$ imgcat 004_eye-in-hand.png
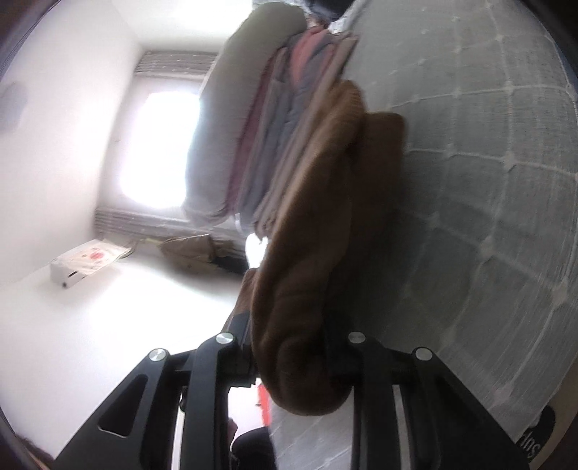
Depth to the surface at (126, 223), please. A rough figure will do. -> ~2.2m
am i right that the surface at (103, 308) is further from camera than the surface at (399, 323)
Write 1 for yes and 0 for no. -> 1
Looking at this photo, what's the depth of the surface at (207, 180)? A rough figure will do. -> ~0.8m
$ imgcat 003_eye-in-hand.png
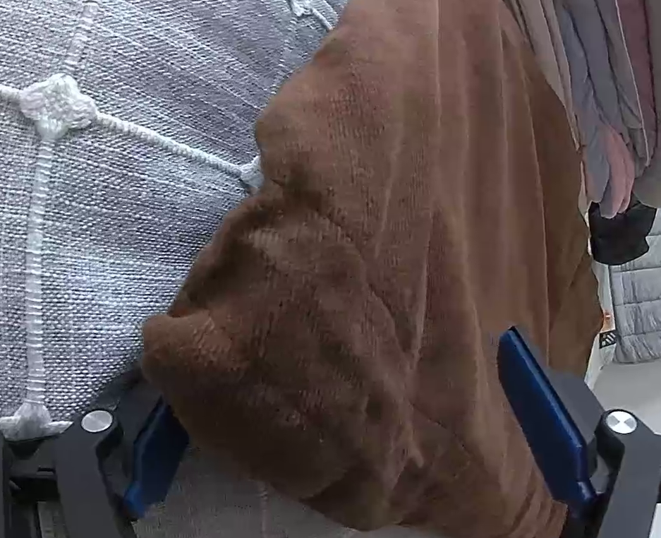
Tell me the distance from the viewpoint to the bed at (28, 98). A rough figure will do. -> ~0.1m
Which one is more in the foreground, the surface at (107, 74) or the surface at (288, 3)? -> The surface at (107, 74)
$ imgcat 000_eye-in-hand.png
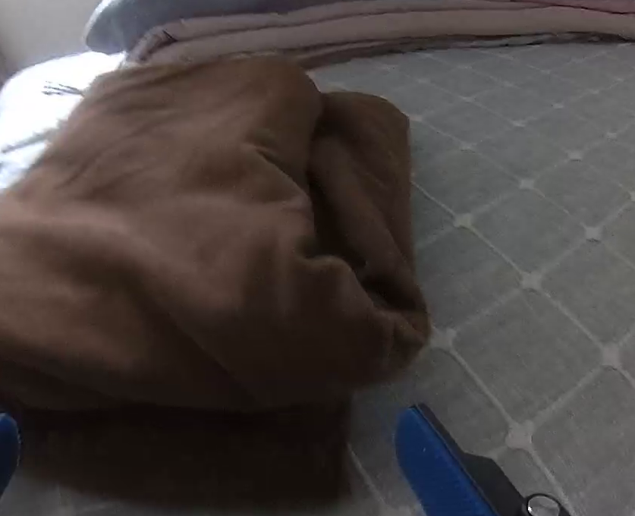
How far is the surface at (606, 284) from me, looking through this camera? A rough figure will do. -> ~0.3m
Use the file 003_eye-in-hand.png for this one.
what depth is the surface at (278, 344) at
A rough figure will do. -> ~0.1m
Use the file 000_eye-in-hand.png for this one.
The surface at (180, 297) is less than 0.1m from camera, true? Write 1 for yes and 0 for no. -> 0
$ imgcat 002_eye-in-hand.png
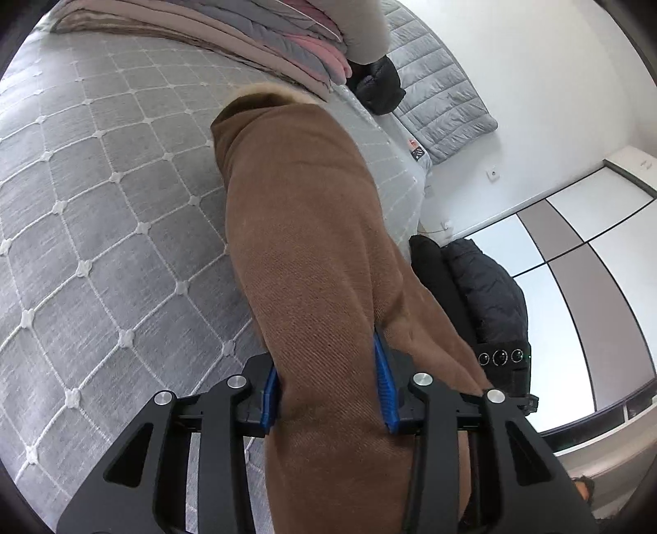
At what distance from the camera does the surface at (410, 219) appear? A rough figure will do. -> ~0.8m
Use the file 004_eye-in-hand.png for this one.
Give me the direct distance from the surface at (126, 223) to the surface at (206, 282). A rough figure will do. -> ~1.3m
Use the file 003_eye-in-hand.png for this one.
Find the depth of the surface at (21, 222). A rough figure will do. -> ~0.1m
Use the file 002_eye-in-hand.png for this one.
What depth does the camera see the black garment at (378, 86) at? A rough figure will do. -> ~1.0m
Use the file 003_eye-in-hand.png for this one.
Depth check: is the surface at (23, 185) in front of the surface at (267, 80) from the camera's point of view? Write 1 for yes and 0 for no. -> 1
